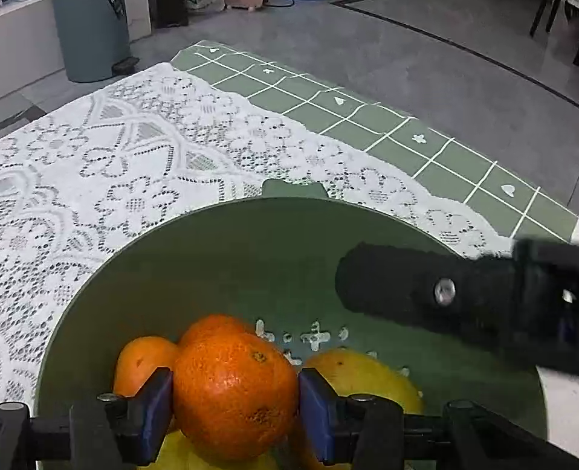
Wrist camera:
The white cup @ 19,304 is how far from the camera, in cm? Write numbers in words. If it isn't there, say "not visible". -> not visible
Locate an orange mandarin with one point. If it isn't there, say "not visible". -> 236,394
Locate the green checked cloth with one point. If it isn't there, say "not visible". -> 408,135
